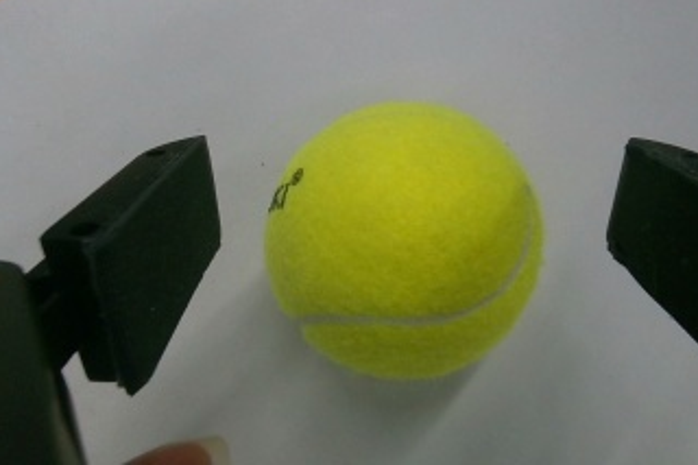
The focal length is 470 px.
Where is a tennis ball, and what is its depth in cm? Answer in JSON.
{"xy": [404, 225], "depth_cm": 8.7}
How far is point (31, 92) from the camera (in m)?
0.155
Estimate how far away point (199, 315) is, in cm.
13.4
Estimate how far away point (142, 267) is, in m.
0.072
